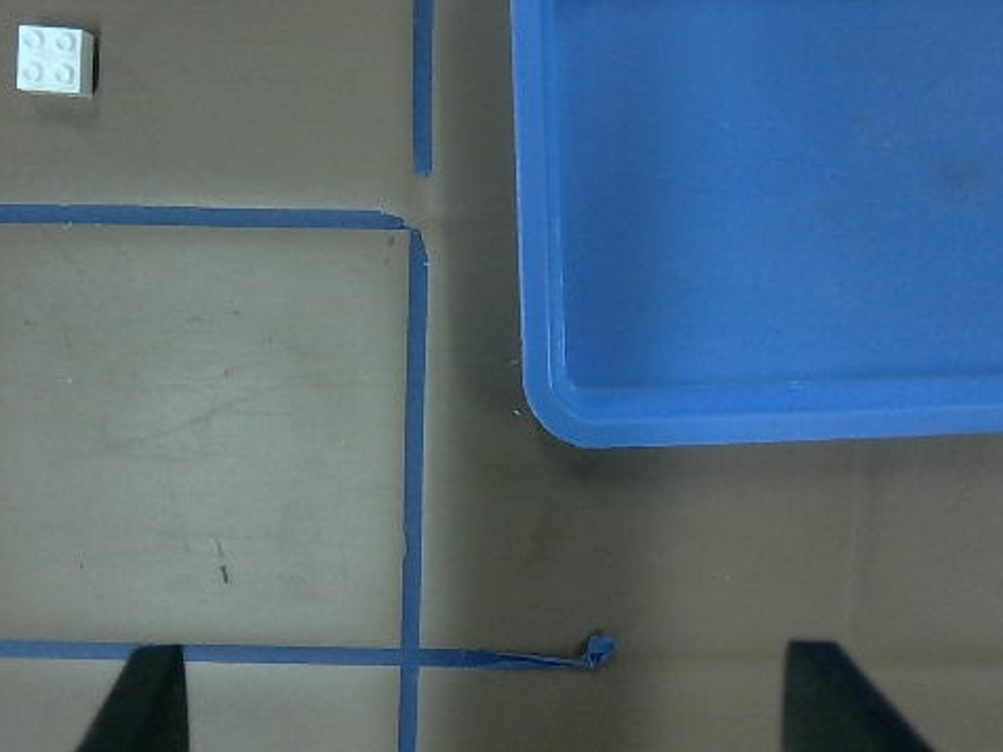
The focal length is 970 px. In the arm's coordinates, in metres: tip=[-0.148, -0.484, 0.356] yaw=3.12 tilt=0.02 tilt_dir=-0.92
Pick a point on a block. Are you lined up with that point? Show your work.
Block: at (55, 57)
Spot straight below the gripper: (446, 349)
Error right in the picture ~ -0.198 m
Error up in the picture ~ 0.152 m
Picture right, in the arm's axes = (cos(yaw), sin(yaw)) = (cos(3.12), sin(3.12)) = (-1.000, 0.022)
Picture up, in the arm's axes = (-sin(yaw), cos(yaw)) = (-0.022, -1.000)
Move = error right * picture right + error up * picture up = -0.198 * (-1.000, 0.022) + 0.152 * (-0.022, -1.000) = (0.195, -0.156) m
New position = tip + move = (-0.148, -0.484) + (0.195, -0.156) = (0.047, -0.640) m
Length of the move = sqrt(0.195**2 + (-0.156)**2) = 0.250 m
Lined up (within 0.02 m)? 0.250 >= 0.02, so no
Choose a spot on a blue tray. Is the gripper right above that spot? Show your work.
Blue tray: at (799, 203)
Spot straight below the gripper: (446, 349)
Error right in the picture ~ 0.185 m
Error up in the picture ~ 0.076 m
Picture right, in the arm's axes = (cos(yaw), sin(yaw)) = (cos(3.12), sin(3.12)) = (-1.000, 0.022)
Picture up, in the arm's axes = (-sin(yaw), cos(yaw)) = (-0.022, -1.000)
Move = error right * picture right + error up * picture up = 0.185 * (-1.000, 0.022) + 0.076 * (-0.022, -1.000) = (-0.187, -0.072) m
New position = tip + move = (-0.148, -0.484) + (-0.187, -0.072) = (-0.335, -0.556) m
Length of the move = sqrt((-0.187)**2 + (-0.072)**2) = 0.200 m
Lined up (within 0.02 m)? 0.200 >= 0.02, so no
